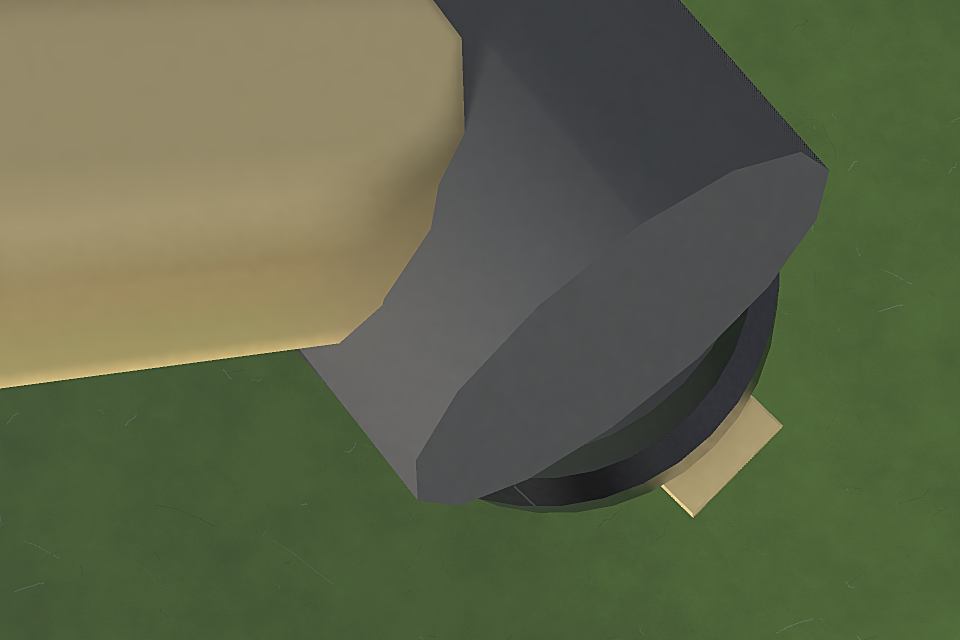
Are the camera and the spot at pixel x=83, y=610 separated by more than 1 meter?
(A) No
(B) Yes
(B)

i need the depth for the spot at pixel x=764, y=379
(A) 2.05 meters
(B) 3.24 meters
(C) 5.13 meters
(A)

How far from the camera would you say the spot at pixel x=391, y=437 is?
(A) 0.34 meters
(B) 0.16 meters
(A)

how far is the spot at pixel x=421, y=186 from the spot at pixel x=715, y=239 in real life
(A) 0.04 meters
(B) 0.02 meters
(A)

How far from the camera would you say the spot at pixel x=421, y=186 is?
(A) 0.60 meters
(B) 0.32 meters
(B)

depth check: the spot at pixel x=697, y=0 beyond the spot at pixel x=715, y=239?
(A) Yes
(B) No
(A)

Compute the depth of the spot at pixel x=938, y=568 in camera coordinates.
(A) 2.00 meters
(B) 0.97 meters
(A)

